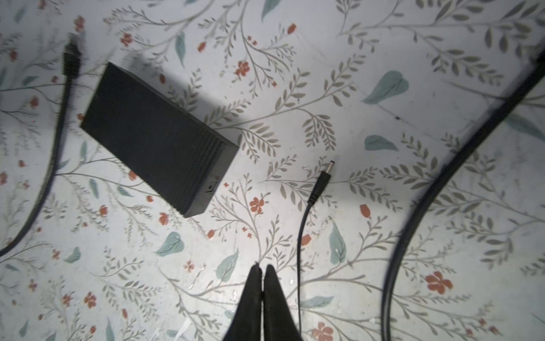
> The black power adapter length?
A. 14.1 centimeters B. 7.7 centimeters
A
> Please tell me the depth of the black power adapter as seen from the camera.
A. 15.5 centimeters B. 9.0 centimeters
A
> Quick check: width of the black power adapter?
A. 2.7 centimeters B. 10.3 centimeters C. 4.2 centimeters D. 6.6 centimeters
D
